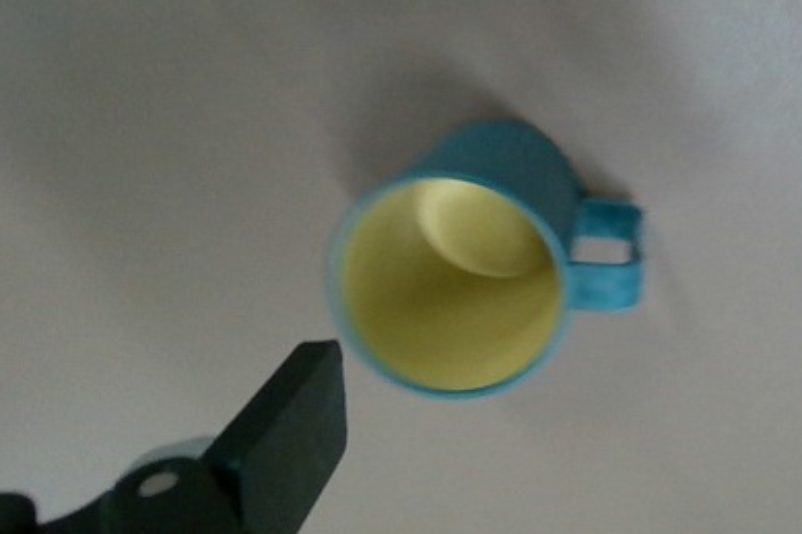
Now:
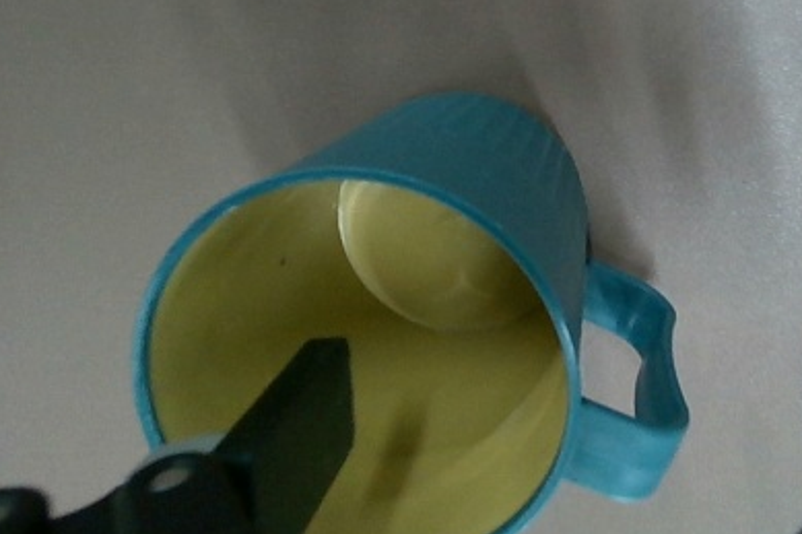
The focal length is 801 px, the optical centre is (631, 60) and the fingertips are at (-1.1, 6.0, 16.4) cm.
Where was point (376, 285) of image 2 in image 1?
[454, 254]
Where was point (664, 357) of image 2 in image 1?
[634, 235]
